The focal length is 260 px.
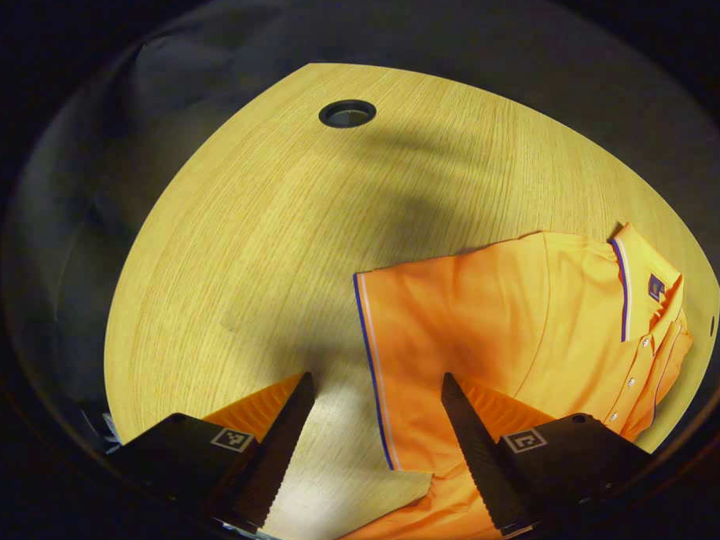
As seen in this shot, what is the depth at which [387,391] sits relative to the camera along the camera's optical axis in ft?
0.454

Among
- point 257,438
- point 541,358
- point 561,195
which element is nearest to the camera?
point 257,438

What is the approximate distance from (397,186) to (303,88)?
0.715 feet

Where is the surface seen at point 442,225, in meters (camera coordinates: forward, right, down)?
(0.171, 0.058, -0.036)

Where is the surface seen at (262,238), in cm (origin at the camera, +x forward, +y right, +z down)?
(17.4, -7.2, -2.6)

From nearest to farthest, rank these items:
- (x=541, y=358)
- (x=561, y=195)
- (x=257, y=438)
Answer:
(x=257, y=438), (x=541, y=358), (x=561, y=195)

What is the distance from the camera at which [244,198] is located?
185 millimetres

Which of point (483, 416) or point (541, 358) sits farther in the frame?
point (541, 358)

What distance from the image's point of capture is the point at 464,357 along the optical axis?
0.141 m

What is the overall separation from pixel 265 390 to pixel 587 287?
0.248 meters

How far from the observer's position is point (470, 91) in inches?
8.65

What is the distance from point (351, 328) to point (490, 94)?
35.3 centimetres

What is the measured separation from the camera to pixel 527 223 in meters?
0.166

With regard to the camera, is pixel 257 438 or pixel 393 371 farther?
pixel 393 371

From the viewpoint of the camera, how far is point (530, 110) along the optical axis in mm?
208

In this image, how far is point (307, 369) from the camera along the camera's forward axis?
14.8 centimetres

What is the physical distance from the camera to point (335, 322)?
0.155 m

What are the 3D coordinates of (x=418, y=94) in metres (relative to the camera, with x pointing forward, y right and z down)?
(0.218, 0.062, -0.231)

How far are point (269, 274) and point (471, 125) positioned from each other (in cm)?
24.8

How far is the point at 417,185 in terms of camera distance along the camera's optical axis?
0.181m

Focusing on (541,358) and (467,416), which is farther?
(541,358)

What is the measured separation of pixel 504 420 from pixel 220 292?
19.4 centimetres

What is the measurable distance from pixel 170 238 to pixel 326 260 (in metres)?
0.153
